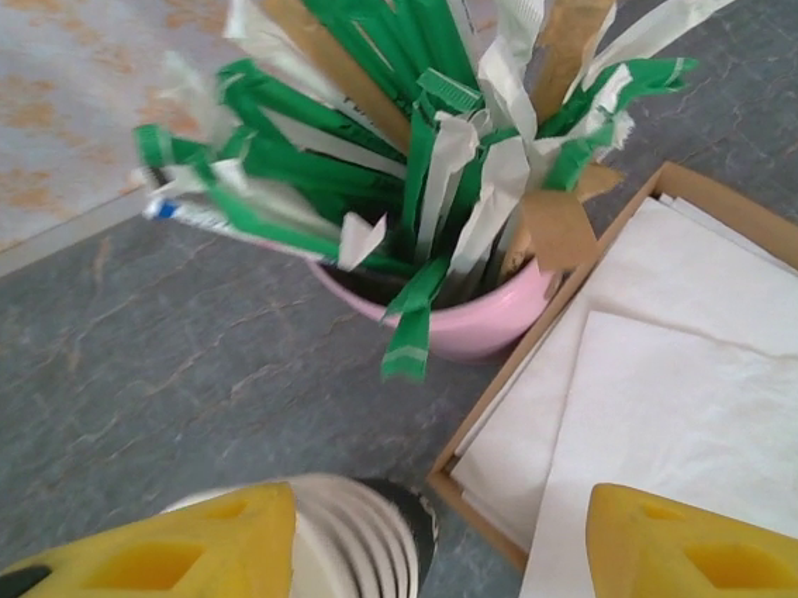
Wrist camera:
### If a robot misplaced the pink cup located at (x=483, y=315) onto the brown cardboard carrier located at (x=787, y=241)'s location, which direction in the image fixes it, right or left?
left

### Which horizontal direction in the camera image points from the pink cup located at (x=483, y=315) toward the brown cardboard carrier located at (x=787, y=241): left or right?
right

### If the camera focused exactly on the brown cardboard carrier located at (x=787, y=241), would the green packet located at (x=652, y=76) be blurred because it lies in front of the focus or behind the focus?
in front of the focus

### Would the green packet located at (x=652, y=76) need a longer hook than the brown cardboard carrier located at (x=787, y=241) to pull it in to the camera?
no

